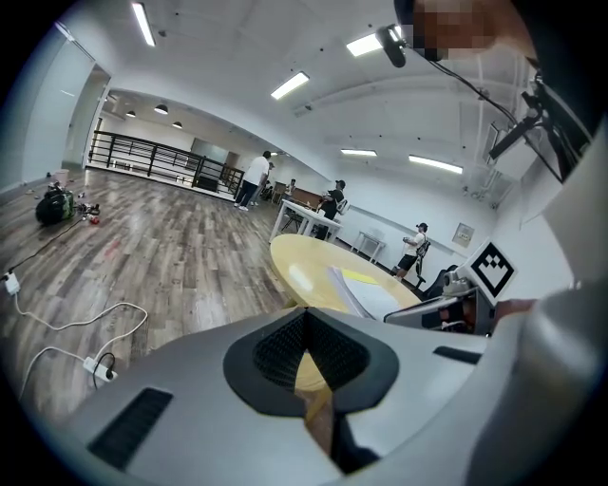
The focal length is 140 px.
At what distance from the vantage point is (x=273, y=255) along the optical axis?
0.328m

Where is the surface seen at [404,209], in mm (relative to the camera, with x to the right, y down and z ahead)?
(3118, -961, 3912)

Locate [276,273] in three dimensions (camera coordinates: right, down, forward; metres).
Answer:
(-0.055, 0.068, 0.282)

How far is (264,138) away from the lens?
12.131 feet

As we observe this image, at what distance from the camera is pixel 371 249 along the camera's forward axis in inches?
179.71

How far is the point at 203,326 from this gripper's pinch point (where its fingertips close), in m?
0.957

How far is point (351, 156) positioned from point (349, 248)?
3516 millimetres

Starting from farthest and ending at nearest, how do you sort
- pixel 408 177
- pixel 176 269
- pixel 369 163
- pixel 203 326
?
pixel 369 163 > pixel 408 177 > pixel 176 269 > pixel 203 326

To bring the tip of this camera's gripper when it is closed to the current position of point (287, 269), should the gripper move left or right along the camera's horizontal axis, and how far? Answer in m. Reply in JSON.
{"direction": "left", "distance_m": 0.044}

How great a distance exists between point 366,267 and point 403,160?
15.435ft

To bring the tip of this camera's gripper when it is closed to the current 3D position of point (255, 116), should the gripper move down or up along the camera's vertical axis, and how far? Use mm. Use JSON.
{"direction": "up", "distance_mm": 3561}

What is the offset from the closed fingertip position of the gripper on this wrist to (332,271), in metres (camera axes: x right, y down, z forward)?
(0.064, 0.029, 0.254)

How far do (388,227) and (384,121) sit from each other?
307.7 cm

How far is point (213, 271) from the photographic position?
1.153 metres

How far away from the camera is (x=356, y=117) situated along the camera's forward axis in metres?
2.888

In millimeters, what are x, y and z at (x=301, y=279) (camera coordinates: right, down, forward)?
(-5, 81, 287)

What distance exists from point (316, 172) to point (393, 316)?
5969mm

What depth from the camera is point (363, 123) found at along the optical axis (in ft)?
9.903

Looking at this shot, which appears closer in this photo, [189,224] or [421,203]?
[189,224]

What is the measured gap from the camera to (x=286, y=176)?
6143 millimetres

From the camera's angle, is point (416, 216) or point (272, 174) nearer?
point (416, 216)

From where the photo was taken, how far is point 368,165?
4877mm

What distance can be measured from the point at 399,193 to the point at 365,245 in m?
2.084

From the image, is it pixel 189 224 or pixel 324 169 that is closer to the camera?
pixel 189 224

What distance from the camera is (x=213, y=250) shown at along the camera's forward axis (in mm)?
1449

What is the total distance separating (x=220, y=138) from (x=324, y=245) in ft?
19.542

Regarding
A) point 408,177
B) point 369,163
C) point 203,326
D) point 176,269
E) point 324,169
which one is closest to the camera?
point 203,326
